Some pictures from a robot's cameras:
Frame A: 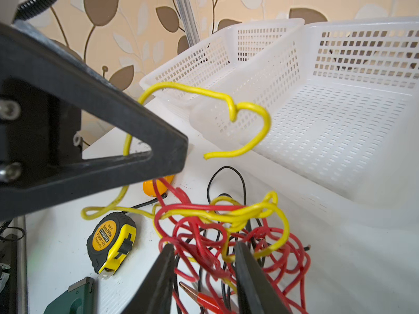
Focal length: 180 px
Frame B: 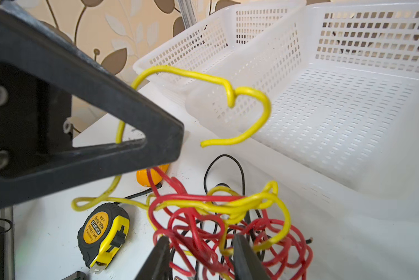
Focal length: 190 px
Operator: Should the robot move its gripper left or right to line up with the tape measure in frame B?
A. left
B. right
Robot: A. left
